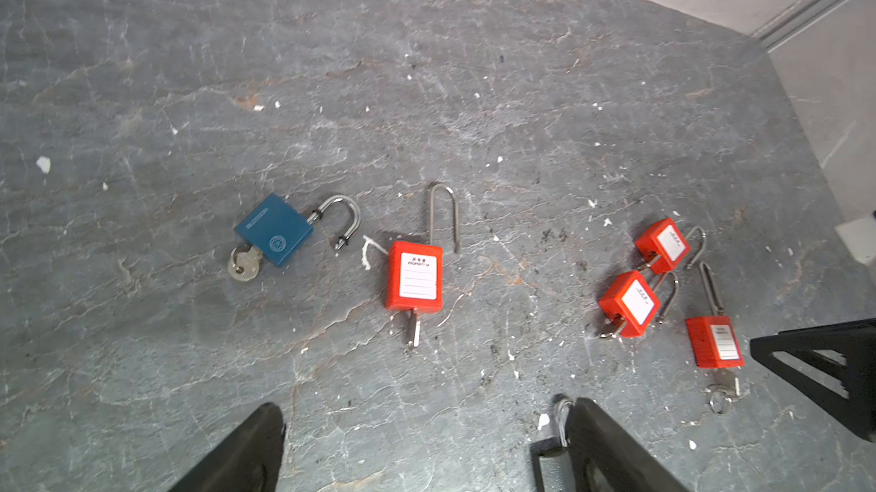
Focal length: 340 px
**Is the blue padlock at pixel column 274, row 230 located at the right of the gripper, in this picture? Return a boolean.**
false

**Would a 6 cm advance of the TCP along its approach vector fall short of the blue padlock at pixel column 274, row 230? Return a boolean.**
true

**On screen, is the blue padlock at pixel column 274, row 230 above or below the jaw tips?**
above

